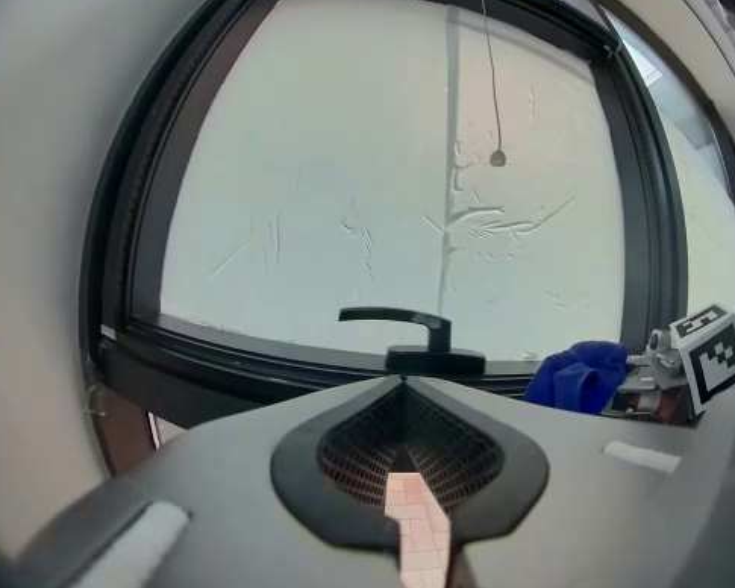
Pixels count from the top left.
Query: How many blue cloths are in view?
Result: One blue cloth
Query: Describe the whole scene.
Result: A wide-angle view looks toward a dark-framed window with a pale, wrinkled covering and a black handle at the bottom. A grey device with a black mesh-lined opening fills the foreground. On the right there is a crumpled blue cloth beside a block with black and white marker patterns.
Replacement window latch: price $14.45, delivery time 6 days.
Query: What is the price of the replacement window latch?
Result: $14.45
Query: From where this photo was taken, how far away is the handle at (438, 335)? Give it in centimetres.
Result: It's roughly 24.1 cm from the lens.
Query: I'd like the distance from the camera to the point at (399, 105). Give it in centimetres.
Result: It's 27.6 cm away.
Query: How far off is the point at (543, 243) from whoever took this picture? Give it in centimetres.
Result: It's 28.3 cm away.
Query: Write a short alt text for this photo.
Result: Fisheye view of a dark-framed window behind a grey gripper, with a blue item to the right.
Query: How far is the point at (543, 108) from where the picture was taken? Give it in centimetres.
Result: Maybe 27.0 cm.
